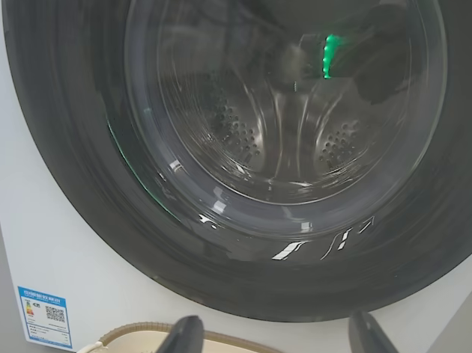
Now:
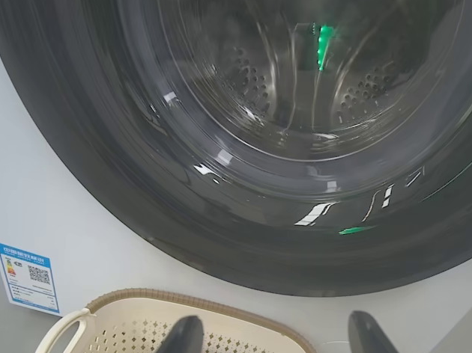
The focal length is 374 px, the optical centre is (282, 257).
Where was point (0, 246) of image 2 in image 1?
[21, 289]
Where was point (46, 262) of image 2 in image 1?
[62, 302]
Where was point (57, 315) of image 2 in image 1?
[71, 350]
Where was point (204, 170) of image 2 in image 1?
[202, 218]
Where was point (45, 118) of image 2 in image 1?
[67, 181]
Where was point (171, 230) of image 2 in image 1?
[174, 269]
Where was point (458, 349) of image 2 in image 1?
out of view
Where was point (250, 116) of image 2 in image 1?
[239, 169]
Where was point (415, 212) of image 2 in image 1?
[381, 244]
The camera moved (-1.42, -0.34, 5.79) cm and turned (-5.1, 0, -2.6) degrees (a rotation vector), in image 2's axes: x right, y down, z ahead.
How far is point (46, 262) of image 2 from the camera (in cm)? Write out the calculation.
Match in image 1: (62, 302)
Lens distortion: small
With the camera's turn undone = (62, 302) rotated by (5.1, 0, 2.6) degrees = (62, 259)
Parallax in x = 62 - 46 = 16 px
Pixels from centre = 62 - 282 = -220 px
Depth = (focal length × move right - pixels from centre × move ahead) / parallax = (374 × (-1.42) - (-220) × 5.79) / 16 = (-531.08 - (-1273.8)) / 16 = 742.72 / 16 = 46.4 cm
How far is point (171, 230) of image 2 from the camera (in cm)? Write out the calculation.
Match in image 1: (174, 269)
Lens distortion: small
With the camera's turn undone = (174, 269) rotated by (5.1, 0, 2.6) degrees = (174, 231)
Parallax in x = 174 - 171 = 3 px, too small to triangulate
Depth ≈ 37.1 cm
